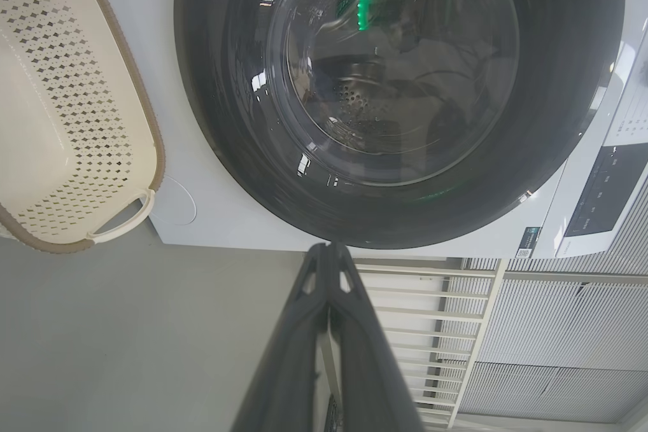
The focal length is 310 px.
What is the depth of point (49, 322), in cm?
39.2
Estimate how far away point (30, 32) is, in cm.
34.9
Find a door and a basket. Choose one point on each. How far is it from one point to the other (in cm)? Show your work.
Door: at (247, 132), depth ≈ 38.8 cm
Basket: at (25, 101), depth ≈ 37.5 cm
Gap in the image plane ≈ 28.8 cm
Depth gap = 38.8 - 37.5 = 1.3 cm
Straight-line distance = √(gap in the image plane² + depth gap²) = √(28.8² + 1.3²) = 28.8 cm
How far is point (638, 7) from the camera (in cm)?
28.7
